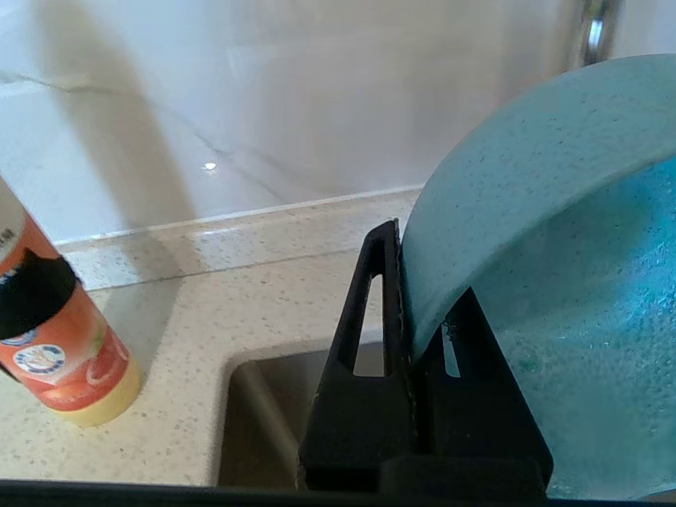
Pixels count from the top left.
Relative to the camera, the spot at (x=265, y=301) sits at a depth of 15 in.
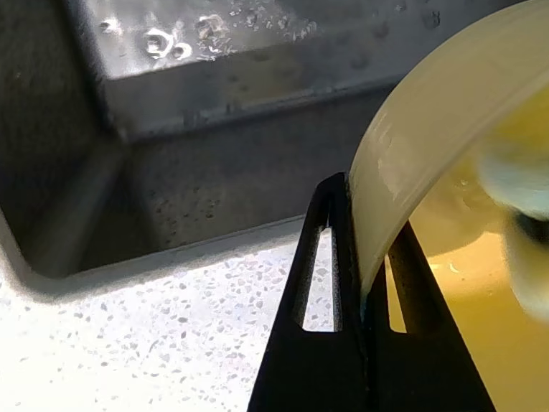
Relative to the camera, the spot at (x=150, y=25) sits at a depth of 14 in.
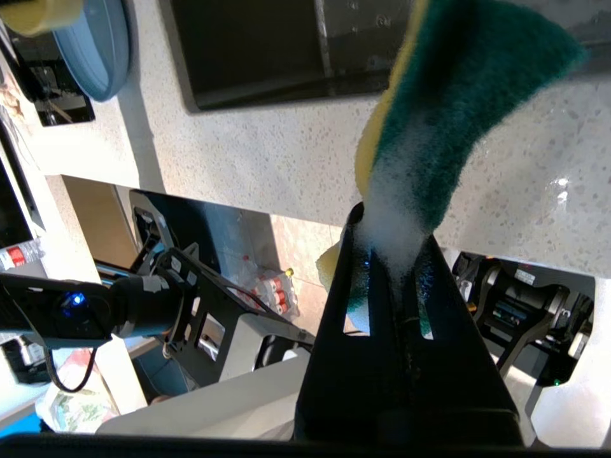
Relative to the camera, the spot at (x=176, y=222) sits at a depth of 93 in.
